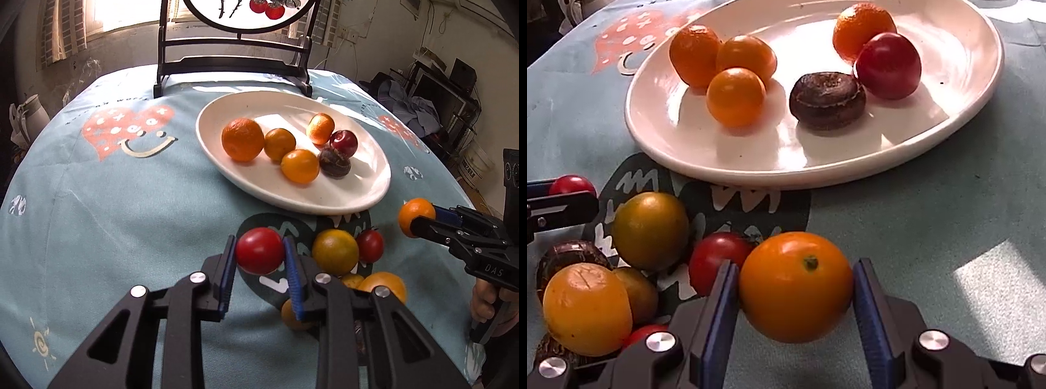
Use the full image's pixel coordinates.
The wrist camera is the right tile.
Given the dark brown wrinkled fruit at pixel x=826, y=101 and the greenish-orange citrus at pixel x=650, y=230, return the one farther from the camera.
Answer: The dark brown wrinkled fruit
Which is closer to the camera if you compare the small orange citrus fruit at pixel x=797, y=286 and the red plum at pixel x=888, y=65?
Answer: The small orange citrus fruit
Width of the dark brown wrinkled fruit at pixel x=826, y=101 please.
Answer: 0.042 m
